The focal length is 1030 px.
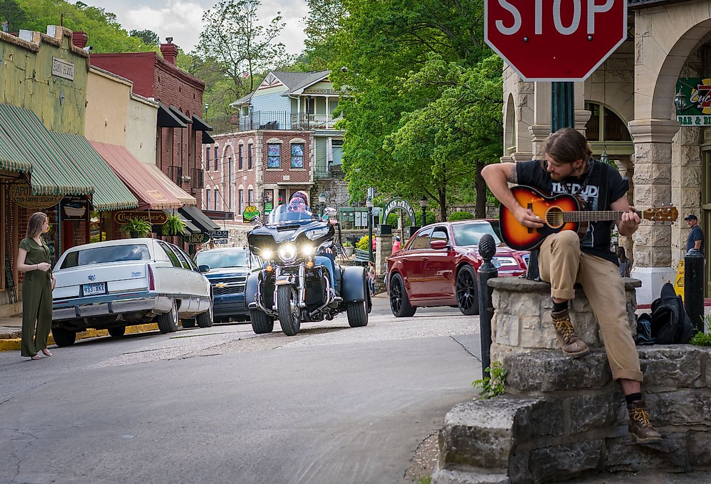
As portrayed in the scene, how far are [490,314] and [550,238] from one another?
1386 mm

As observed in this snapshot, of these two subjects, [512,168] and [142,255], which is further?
[142,255]

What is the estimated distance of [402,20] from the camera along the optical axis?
110 feet

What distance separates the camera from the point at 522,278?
663 cm

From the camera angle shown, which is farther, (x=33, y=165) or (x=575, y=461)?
(x=33, y=165)

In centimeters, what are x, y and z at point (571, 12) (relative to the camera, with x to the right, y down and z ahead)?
(136, -145, 650)

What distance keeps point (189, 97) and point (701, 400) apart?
43677 millimetres

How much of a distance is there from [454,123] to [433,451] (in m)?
24.8

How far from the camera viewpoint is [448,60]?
34.9 meters

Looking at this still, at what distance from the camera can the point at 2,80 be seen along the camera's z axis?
832 inches

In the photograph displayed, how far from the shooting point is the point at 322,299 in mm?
15284

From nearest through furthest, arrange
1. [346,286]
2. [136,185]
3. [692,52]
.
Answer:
[346,286] → [692,52] → [136,185]

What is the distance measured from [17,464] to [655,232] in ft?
40.8

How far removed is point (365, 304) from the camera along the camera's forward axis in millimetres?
16284

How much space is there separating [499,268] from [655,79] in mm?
4059

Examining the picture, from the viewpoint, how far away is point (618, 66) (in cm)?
2410

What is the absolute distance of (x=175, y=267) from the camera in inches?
699

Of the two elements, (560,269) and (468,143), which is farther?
(468,143)

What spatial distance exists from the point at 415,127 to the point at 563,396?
25598 millimetres

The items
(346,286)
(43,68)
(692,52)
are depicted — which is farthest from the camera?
(43,68)

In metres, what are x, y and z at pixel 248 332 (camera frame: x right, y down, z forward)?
(-1.76, 1.48, 16.78)

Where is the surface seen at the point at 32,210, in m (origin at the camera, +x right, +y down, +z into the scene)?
(-7.44, -0.73, 23.57)

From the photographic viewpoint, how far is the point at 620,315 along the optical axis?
5.99 metres
